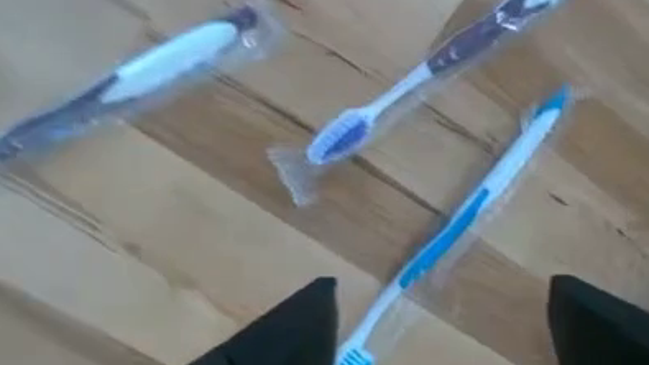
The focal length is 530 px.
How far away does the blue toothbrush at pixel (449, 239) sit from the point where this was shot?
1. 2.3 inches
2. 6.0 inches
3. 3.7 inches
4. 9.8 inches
4. 9.8 inches

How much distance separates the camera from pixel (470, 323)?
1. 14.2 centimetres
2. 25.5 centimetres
2. 25.5 centimetres

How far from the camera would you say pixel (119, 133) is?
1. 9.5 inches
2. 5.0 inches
1. 9.5 inches

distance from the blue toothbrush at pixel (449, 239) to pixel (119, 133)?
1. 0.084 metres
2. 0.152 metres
2. 0.152 metres

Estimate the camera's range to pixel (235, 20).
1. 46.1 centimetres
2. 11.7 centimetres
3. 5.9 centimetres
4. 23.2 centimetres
4. 23.2 centimetres

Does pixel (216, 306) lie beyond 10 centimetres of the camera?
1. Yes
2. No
1. Yes

